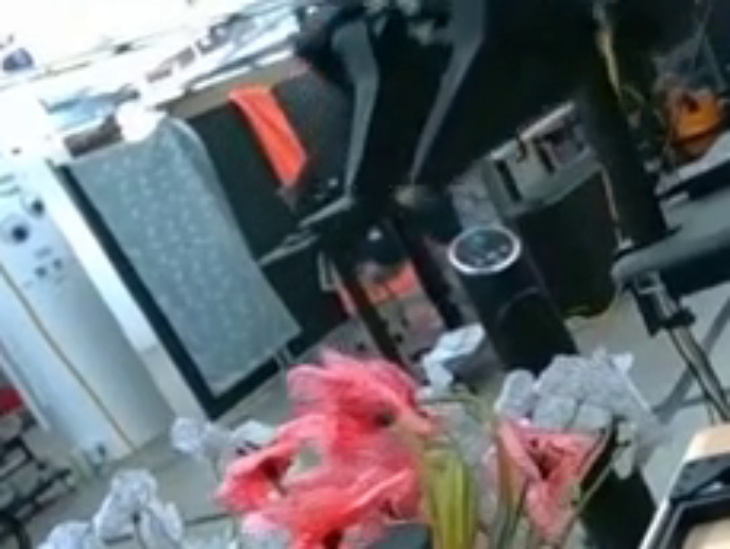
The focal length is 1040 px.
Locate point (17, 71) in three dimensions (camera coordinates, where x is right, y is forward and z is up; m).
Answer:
(-1.598, 5.443, 0.938)

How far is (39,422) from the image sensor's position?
5.604 metres

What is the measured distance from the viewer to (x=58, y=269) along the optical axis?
5630mm

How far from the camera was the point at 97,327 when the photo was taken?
18.722 feet

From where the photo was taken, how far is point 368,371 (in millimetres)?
243

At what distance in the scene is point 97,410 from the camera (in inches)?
224.65

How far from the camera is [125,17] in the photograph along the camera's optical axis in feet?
18.361

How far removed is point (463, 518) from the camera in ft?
0.782

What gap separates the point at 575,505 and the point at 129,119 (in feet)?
18.458

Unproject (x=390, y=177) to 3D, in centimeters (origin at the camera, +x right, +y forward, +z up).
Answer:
(1.2, 42.9, 3.9)

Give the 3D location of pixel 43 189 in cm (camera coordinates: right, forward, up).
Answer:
(-155.2, 561.6, 39.8)

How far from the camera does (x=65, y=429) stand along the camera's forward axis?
18.632 ft

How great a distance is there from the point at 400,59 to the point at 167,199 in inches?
220.22

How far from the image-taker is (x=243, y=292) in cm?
603.3
